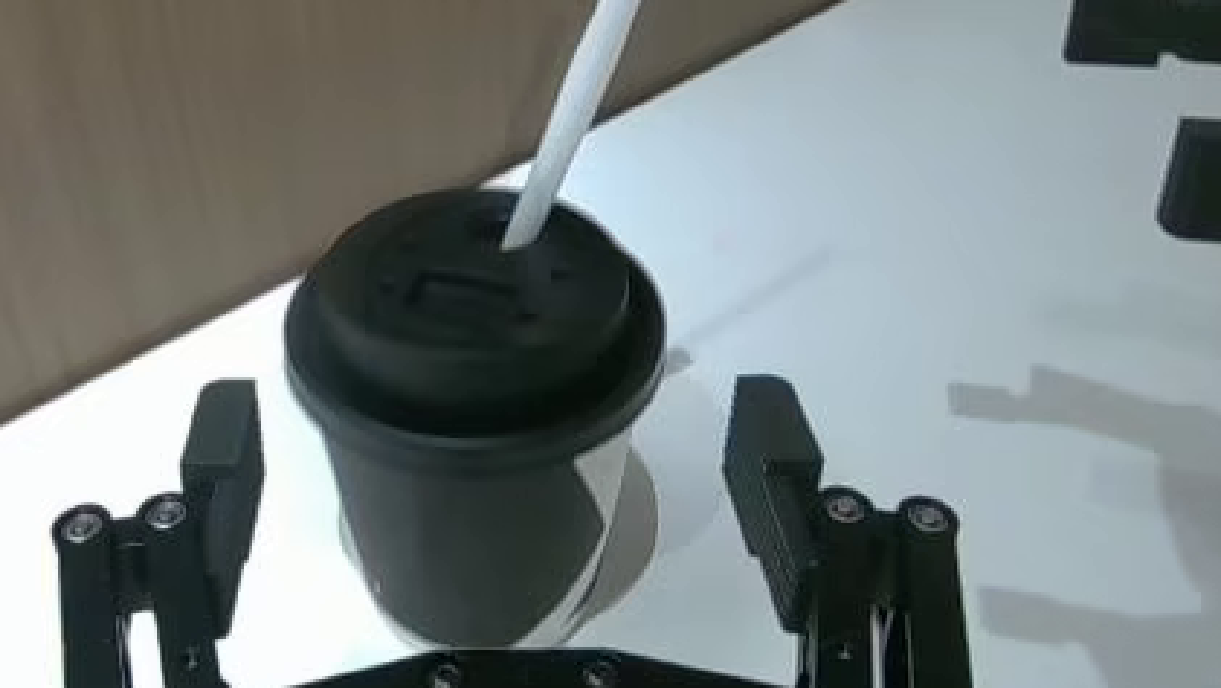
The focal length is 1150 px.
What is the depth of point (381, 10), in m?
0.42
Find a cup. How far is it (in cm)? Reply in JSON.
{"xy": [474, 439], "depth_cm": 24.0}
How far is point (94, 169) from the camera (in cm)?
36.9
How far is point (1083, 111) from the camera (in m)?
0.54
